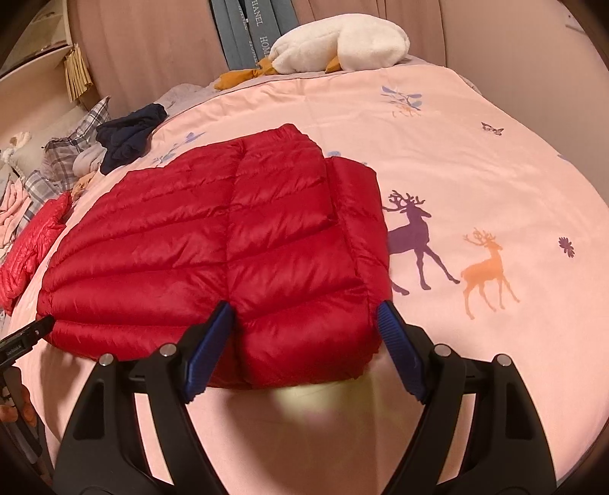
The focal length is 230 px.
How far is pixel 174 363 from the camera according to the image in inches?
2.51

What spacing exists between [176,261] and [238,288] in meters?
0.046

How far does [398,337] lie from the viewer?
3.32 inches

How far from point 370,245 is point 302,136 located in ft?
0.577

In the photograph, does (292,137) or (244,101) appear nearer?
(292,137)

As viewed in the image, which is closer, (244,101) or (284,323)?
(284,323)

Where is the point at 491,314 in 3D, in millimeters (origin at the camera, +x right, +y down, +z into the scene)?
(129, 50, 118)

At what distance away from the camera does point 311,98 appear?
53.3 cm

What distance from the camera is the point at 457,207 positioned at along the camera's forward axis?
0.619ft

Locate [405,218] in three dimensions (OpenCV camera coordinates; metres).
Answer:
(0.089, -0.021, 0.194)

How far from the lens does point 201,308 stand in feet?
0.372

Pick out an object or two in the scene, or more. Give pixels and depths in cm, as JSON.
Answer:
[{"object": "red jacket", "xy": [213, 244], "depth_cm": 13.2}, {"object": "pink deer quilt", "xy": [476, 171], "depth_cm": 21.9}]

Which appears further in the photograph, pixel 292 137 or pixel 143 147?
pixel 143 147

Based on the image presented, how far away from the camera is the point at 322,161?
170 mm

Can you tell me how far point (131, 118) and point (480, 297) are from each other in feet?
3.217

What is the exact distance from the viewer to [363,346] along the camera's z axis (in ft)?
0.335

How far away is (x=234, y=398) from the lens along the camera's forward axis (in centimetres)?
11.8

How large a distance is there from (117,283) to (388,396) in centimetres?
18.5
